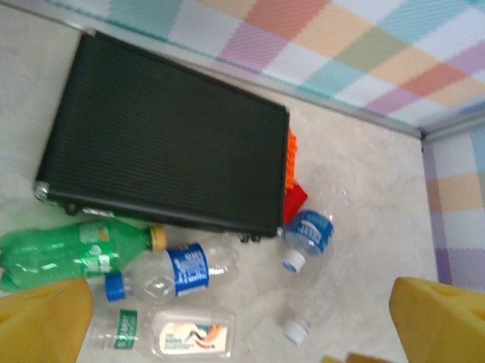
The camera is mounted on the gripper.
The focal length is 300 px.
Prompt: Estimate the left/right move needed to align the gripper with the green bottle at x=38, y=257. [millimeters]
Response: Maybe 192 millimeters to the left.

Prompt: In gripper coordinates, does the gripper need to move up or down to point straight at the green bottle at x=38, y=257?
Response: It's down in the gripper's frame.

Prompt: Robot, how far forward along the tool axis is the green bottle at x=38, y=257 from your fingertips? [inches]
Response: Roughly 6.1 inches ahead of the tips.

